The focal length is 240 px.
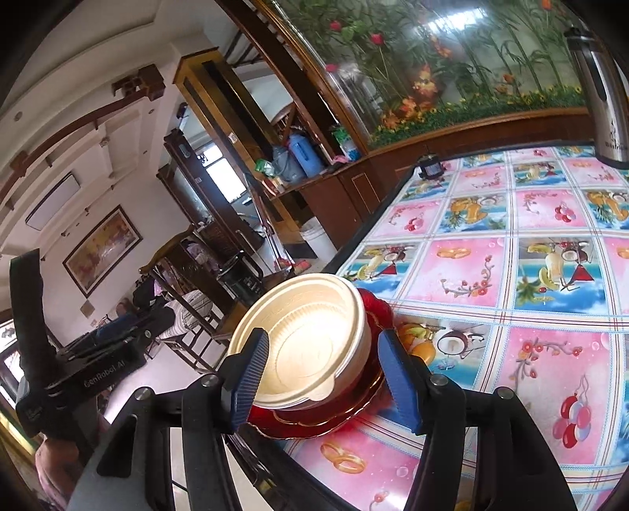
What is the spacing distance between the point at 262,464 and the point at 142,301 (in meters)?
4.572

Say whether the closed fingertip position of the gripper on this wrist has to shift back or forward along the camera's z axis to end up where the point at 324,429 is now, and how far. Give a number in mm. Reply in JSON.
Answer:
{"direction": "forward", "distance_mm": 38}

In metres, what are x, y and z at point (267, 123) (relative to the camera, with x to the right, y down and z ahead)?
(-0.512, -1.423, 2.002)

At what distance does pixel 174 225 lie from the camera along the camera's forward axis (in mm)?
4326

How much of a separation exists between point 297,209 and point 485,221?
6.740 ft

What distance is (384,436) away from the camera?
17.1 centimetres

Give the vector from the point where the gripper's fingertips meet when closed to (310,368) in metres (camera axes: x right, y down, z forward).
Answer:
(-0.010, 0.058, 0.089)

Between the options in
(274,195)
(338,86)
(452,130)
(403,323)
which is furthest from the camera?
(274,195)

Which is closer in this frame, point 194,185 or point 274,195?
point 274,195

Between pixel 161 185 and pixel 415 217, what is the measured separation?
5.380m

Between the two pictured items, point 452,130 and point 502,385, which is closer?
point 502,385

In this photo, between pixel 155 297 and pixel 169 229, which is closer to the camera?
pixel 155 297

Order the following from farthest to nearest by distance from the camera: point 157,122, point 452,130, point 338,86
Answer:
point 157,122
point 338,86
point 452,130

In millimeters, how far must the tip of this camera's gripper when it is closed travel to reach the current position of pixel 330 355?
95

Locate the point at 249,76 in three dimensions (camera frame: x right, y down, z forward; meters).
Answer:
(-1.249, -3.419, 3.116)

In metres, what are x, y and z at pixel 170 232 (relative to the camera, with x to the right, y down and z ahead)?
(-3.085, -0.784, 4.259)

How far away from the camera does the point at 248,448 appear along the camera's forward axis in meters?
0.224

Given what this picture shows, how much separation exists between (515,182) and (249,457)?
0.627 metres

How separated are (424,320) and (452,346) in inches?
2.08

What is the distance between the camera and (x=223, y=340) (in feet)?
3.821

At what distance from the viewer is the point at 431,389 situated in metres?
0.072

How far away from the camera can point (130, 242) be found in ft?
12.091

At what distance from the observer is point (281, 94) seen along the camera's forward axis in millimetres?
3764

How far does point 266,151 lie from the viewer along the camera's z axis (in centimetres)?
203.7

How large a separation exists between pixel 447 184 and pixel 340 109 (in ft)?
3.795

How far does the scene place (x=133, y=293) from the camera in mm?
3557

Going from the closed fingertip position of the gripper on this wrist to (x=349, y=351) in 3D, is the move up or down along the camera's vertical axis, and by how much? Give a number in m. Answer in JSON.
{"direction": "down", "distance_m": 0.024}
